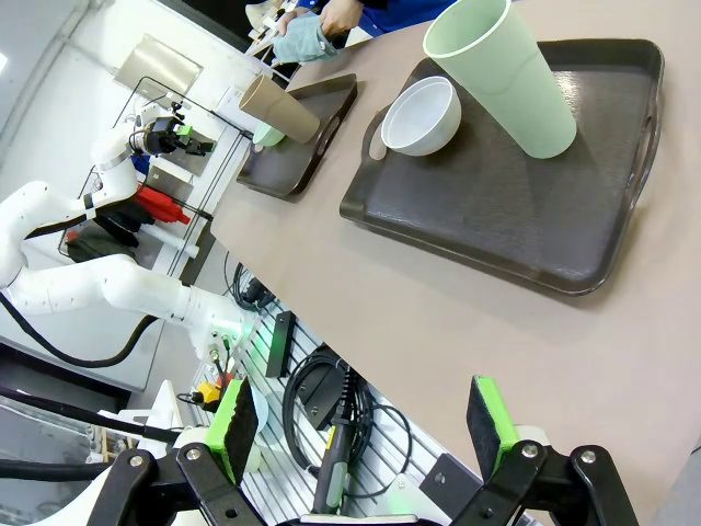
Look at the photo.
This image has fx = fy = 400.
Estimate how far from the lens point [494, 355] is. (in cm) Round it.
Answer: Roughly 33 centimetres from the viewpoint.
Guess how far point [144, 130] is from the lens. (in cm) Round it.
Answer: Looks like 81 centimetres.
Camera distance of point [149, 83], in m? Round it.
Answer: The camera is 3.67 metres from point [149, 83].
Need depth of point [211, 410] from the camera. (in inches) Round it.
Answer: I'd estimate 34 inches.
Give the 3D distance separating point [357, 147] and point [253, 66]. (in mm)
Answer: roughly 4345 millimetres
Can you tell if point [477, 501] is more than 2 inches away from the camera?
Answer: yes
